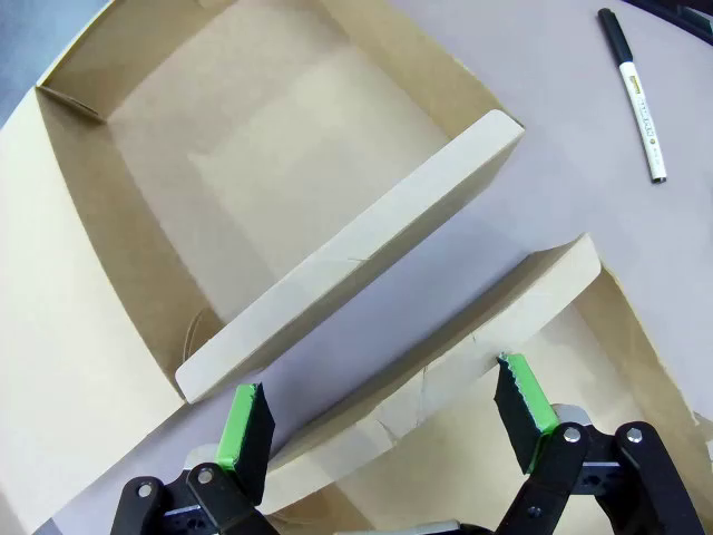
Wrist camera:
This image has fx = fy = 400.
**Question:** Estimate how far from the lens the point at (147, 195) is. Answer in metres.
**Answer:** Around 0.257 m

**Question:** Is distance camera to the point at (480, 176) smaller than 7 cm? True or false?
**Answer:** False

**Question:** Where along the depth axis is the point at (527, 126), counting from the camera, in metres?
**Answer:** Around 0.231 m

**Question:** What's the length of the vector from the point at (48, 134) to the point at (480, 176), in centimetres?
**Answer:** Around 24.1 cm

